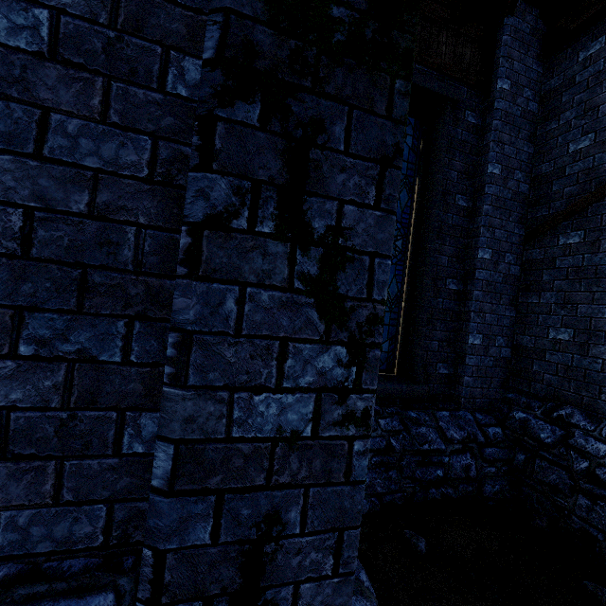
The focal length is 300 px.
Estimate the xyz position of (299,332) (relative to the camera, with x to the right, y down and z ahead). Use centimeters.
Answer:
(-1, 11, 115)

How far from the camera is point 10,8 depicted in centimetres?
110

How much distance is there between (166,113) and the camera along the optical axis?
4.12ft

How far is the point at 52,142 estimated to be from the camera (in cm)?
114

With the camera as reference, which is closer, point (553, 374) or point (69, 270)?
point (69, 270)

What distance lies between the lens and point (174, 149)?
1.27 meters

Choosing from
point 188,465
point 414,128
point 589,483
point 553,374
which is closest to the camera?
point 188,465

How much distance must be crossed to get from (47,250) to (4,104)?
1.75 ft

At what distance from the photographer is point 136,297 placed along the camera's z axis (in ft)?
4.07

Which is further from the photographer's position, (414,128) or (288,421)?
(414,128)

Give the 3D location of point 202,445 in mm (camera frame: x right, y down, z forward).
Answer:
(-351, 496, 1054)

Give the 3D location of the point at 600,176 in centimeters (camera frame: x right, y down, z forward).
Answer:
(452, -192, 460)

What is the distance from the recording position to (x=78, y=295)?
3.87 ft

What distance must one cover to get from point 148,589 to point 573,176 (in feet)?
23.0

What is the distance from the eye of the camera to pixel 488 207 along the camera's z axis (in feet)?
17.2

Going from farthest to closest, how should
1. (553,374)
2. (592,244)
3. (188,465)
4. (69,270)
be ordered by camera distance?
(553,374)
(592,244)
(69,270)
(188,465)

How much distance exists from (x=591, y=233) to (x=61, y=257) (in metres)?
6.42

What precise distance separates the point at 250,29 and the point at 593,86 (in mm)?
6599

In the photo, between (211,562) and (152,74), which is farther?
(152,74)

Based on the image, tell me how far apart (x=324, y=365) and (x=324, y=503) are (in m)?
0.55

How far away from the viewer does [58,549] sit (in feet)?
3.88

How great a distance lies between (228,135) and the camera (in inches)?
41.4

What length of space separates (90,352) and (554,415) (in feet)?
19.8
